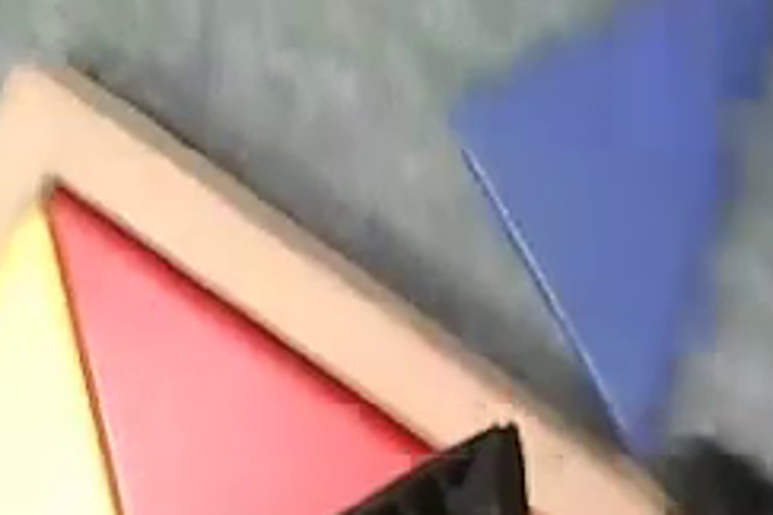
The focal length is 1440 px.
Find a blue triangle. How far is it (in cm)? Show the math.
Pixel: (631, 141)
Edges: (454, 120), (728, 193)
Apparent span = sqrt((728 - 454)**2 + (193 - 120)**2) = 284 px
Real span ~ 3.4 cm
Distance = focal length * real span / apparent span = 1440 * 3.4 / 284 = 17.2 cm
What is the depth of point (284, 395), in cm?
17.8
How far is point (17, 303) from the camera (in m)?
0.18
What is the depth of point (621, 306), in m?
0.18
